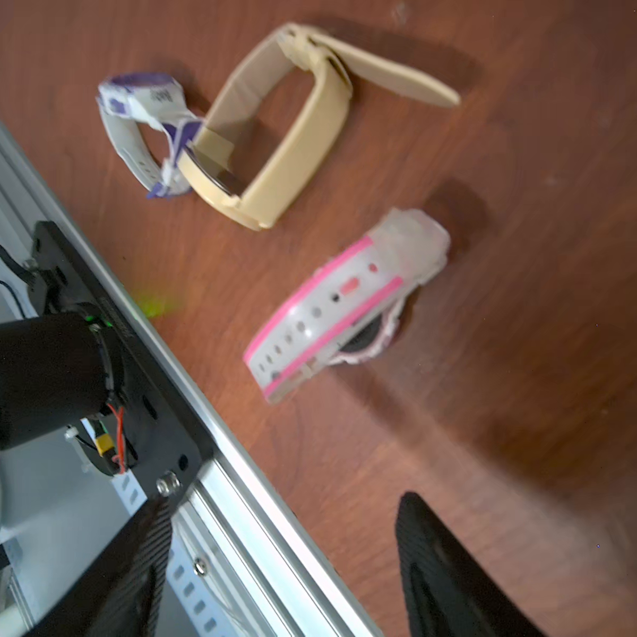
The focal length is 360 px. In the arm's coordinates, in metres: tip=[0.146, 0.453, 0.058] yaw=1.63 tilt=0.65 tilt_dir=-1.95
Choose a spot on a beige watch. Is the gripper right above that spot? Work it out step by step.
Beige watch: at (255, 202)
Where the gripper would land: (358, 440)
Offset right in the image ≈ -0.031 m
Offset up in the image ≈ 0.078 m
Image right, in the arm's axes = (cos(yaw), sin(yaw)) = (cos(1.63), sin(1.63)) = (-0.059, 0.998)
Image up, in the arm's axes = (-sin(yaw), cos(yaw)) = (-0.998, -0.059)
Move = offset right * image right + offset up * image up = -0.031 * (-0.059, 0.998) + 0.078 * (-0.998, -0.059) = (-0.076, -0.036) m
New position = tip + move = (0.146, 0.453) + (-0.076, -0.036) = (0.070, 0.417) m
Distance to move = sqrt((-0.076)^2 + (-0.036)^2) = 0.084 m
Lined up (within 0.02 m)? 0.084 >= 0.02, so no
